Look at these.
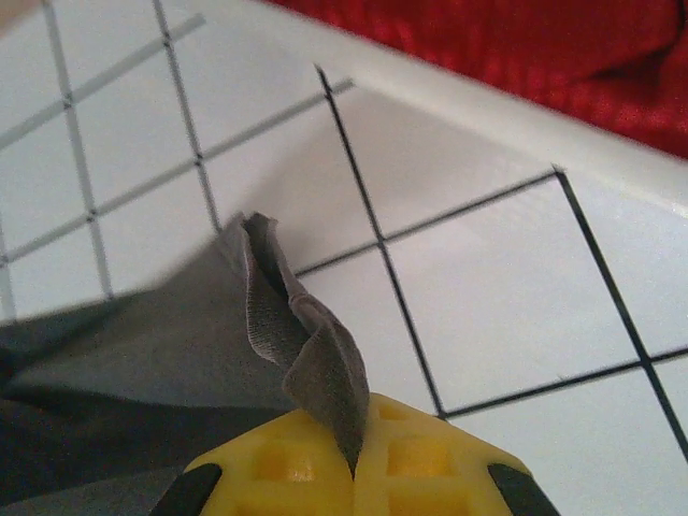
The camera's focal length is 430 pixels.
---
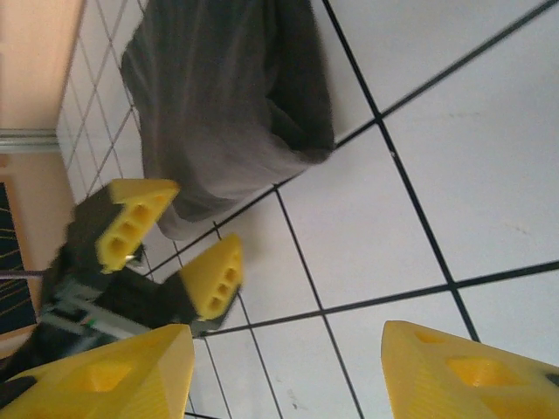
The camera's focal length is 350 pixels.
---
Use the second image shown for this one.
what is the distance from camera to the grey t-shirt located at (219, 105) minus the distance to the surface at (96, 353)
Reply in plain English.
The grey t-shirt located at (219, 105) is more remote from the camera than the surface at (96, 353) by 12cm.
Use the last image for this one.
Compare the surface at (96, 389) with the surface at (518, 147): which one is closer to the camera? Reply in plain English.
Out of the surface at (96, 389) and the surface at (518, 147), closest to the camera is the surface at (96, 389).
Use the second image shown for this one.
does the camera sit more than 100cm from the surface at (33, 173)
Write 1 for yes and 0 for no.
0
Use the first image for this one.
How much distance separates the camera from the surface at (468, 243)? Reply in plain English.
Relative to the camera, the surface at (468, 243) sits at a depth of 23cm.
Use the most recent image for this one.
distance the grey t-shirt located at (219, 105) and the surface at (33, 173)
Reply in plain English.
Going straight from the grey t-shirt located at (219, 105) to the surface at (33, 173) covers 76cm.
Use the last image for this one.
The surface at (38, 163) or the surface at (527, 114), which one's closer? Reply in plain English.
Comparing how far the surface at (527, 114) and the surface at (38, 163) are from the camera, the nearer is the surface at (527, 114).
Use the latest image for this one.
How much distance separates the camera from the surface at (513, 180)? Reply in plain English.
In camera coordinates, the surface at (513, 180) has a depth of 15cm.
